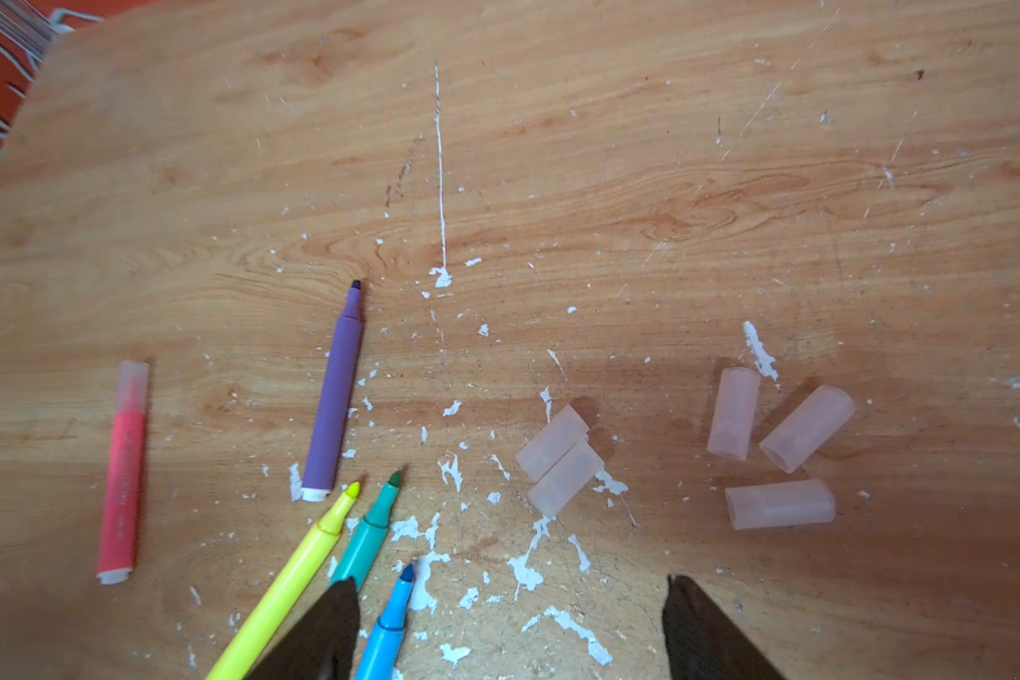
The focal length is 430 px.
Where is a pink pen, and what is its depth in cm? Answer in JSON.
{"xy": [118, 540], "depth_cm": 25.7}
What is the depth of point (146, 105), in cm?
42.3
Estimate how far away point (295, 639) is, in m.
0.075
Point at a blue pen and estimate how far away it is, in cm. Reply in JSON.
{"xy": [384, 644], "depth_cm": 19.7}
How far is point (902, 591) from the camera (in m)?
0.161
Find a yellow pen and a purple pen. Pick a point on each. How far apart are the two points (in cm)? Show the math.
Yellow pen: at (266, 617), depth ≈ 21.6 cm
Purple pen: at (346, 337), depth ≈ 25.5 cm
Offset in the image plane ≈ 13.7 cm
Depth offset = 25.5 − 21.6 = 3.9 cm
Distance = √(offset in the image plane² + depth offset²) = √(13.7² + 3.9²) = 14.2 cm
